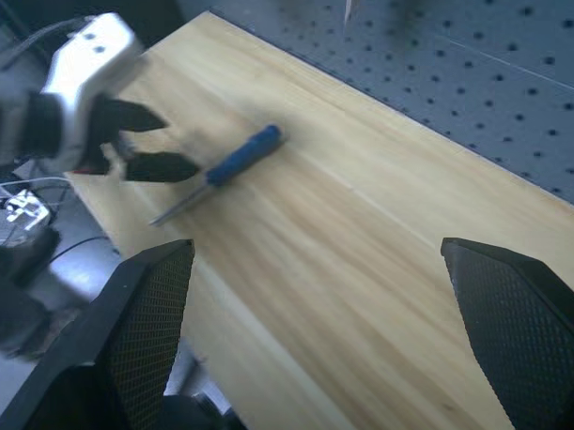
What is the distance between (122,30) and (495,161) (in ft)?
0.993

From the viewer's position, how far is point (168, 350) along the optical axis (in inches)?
3.25

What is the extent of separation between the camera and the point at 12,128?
0.228 m

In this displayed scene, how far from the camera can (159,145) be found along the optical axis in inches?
15.81

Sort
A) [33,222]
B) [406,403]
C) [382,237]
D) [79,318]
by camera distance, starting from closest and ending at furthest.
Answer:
[79,318], [406,403], [382,237], [33,222]

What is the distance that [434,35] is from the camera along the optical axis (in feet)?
0.889

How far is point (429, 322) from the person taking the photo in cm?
26.6

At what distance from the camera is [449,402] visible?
9.47 inches

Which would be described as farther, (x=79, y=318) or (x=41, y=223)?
(x=41, y=223)

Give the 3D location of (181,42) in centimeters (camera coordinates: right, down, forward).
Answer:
(-14.0, -23.0, 49.1)

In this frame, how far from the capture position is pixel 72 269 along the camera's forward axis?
1.104 metres

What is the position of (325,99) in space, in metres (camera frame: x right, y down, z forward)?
(0.040, -0.121, 0.390)

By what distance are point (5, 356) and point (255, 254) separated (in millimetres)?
874

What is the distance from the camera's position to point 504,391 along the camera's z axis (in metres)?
0.077

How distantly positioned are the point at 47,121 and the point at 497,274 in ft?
0.897

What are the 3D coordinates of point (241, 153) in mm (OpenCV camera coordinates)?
(-43, -59, 356)

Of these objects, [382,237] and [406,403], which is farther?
[382,237]

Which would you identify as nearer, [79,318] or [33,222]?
[79,318]

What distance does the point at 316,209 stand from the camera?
1.072 ft

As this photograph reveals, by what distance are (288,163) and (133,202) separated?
0.160m

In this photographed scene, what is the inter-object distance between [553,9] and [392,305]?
0.205 meters

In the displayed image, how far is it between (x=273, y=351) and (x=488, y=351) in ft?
0.688

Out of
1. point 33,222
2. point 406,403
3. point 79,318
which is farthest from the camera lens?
point 33,222
